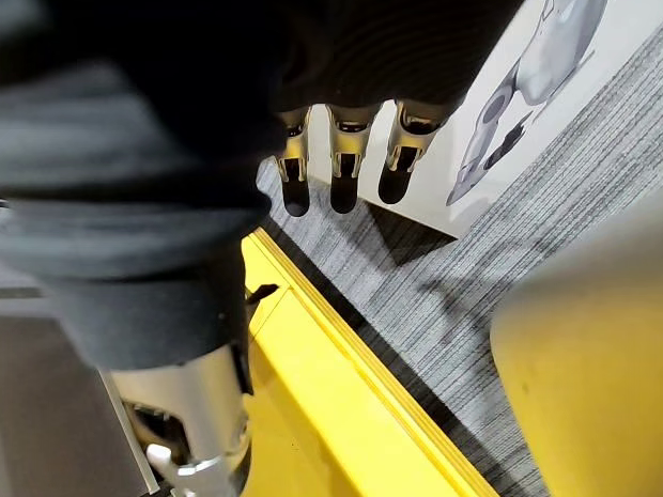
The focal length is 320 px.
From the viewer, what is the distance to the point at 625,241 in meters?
0.154

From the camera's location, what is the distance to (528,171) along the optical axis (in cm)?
53.7

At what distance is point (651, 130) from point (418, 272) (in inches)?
15.26

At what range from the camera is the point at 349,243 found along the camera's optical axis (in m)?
0.715

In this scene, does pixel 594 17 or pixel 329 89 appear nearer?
pixel 329 89

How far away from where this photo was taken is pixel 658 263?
0.133 metres

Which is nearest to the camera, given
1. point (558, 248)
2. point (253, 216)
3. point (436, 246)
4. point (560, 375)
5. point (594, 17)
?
point (253, 216)

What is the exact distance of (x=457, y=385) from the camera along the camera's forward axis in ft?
1.967

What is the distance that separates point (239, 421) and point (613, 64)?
0.607 meters

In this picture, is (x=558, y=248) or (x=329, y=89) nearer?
(x=329, y=89)

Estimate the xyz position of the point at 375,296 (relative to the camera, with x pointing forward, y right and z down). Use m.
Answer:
(0.684, 0.094, 0.104)

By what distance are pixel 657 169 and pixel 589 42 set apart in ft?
0.762

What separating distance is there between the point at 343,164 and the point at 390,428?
42.6 cm

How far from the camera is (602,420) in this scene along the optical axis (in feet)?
0.459

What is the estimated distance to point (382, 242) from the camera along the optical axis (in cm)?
67.3

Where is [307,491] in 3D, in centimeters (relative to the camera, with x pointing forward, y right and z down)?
(50.1, -3.9, 39.1)

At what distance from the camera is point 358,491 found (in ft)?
1.530

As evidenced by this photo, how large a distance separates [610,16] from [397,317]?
1.710 feet

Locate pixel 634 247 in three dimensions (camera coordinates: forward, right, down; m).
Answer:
(0.147, 0.136, 0.000)

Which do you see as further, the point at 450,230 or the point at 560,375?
the point at 450,230

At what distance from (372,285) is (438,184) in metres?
0.355

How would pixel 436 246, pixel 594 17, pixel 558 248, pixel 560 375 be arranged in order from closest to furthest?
pixel 560 375, pixel 594 17, pixel 558 248, pixel 436 246

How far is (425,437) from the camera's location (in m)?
0.442
